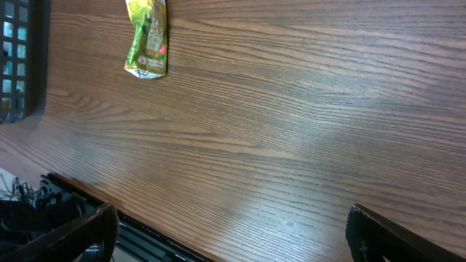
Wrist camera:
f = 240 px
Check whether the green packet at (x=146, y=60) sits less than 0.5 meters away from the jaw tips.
yes
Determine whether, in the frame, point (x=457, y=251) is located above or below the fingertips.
below
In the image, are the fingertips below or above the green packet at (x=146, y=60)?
below
